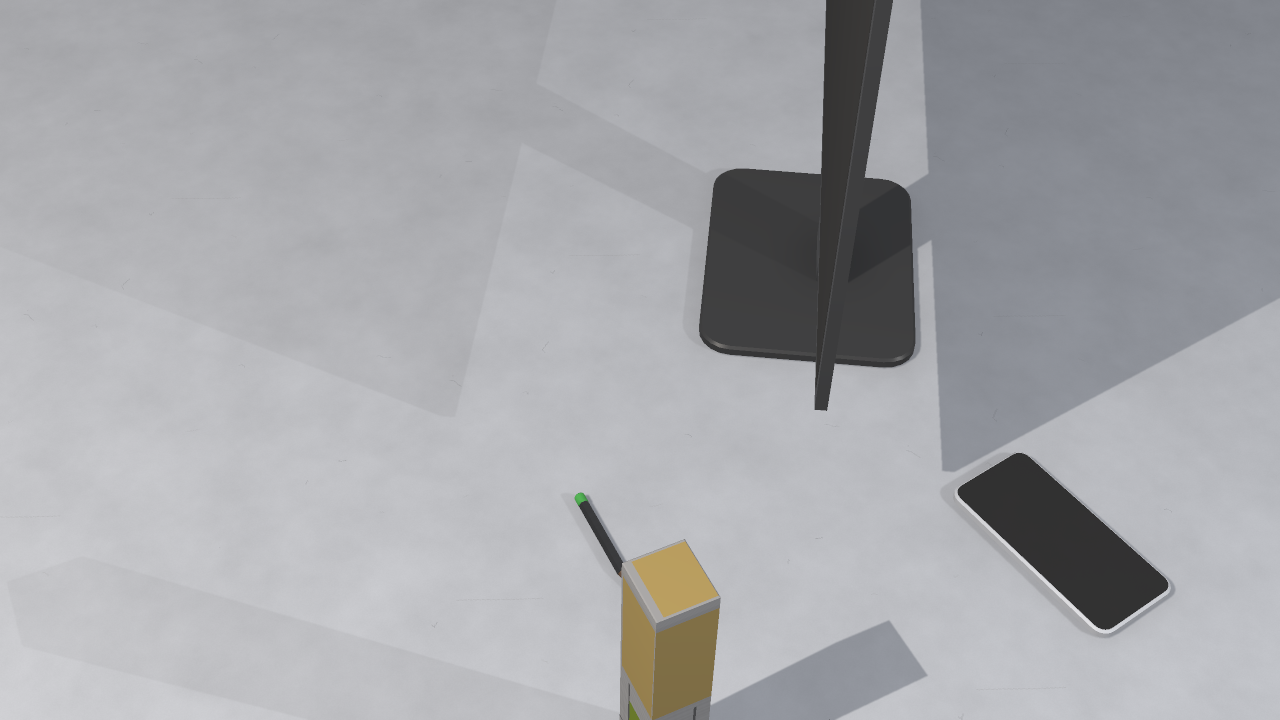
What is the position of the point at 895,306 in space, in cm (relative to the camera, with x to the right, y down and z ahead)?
(20.4, -4.3, 121.5)

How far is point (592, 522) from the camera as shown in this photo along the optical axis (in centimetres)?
106.7

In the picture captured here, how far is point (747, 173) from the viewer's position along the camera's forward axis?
1.325m

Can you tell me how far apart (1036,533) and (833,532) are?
0.141m

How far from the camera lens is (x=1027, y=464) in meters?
1.108

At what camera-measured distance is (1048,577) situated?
3.412ft

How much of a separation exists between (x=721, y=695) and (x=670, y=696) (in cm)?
14.6

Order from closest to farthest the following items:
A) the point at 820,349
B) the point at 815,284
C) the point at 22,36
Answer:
the point at 820,349, the point at 815,284, the point at 22,36

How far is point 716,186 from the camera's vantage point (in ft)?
4.307

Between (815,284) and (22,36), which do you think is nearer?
(815,284)

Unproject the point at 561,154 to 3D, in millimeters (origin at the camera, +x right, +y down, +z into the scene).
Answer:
(-70, -183, 1355)

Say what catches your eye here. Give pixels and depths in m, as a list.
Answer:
- phone (1062,544): 1.059 m

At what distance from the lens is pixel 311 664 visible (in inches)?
39.09

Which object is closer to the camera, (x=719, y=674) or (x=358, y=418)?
(x=719, y=674)

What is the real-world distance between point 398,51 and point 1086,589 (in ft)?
2.680

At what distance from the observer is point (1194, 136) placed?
4.552ft

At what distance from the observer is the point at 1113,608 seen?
3.358 feet

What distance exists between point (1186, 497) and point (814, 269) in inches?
13.31
